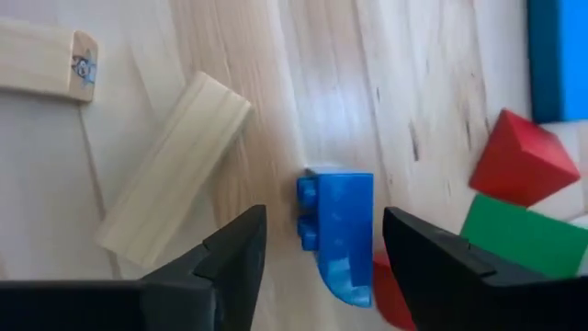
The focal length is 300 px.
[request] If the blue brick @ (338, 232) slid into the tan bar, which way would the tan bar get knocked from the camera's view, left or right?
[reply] Left
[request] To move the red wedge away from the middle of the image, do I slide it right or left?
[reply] Right
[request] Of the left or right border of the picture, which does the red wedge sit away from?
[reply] Left
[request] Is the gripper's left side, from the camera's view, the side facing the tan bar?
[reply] Yes
